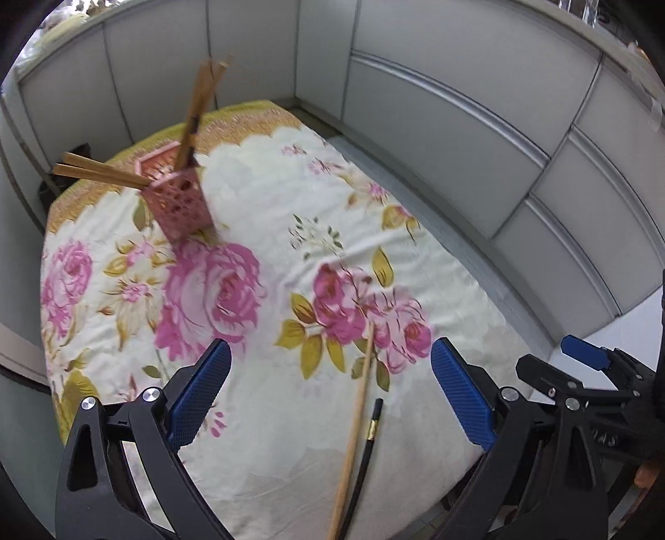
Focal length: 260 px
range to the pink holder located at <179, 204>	25.3 centimeters
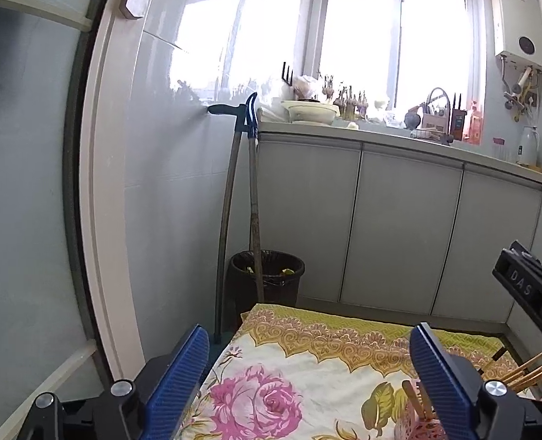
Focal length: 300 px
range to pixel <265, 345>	52.5 centimeters
